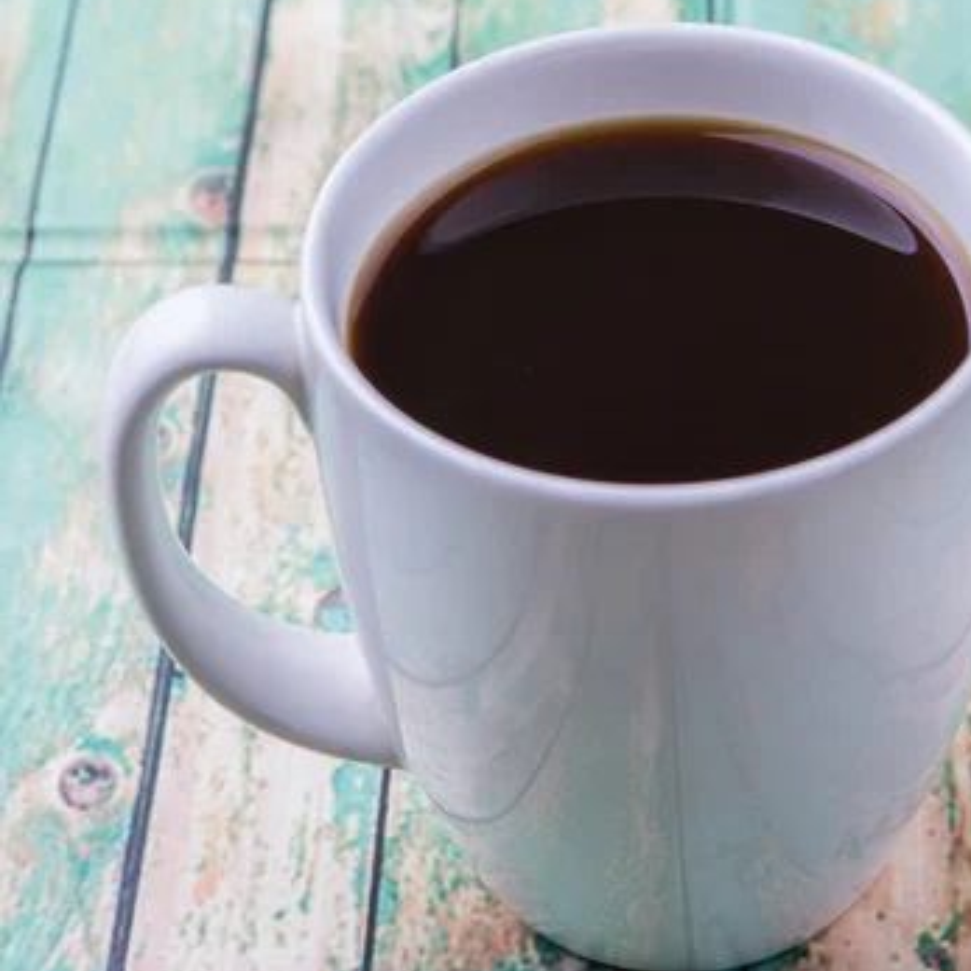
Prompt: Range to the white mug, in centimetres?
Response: 43.2

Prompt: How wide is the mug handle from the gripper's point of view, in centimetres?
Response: 3.1

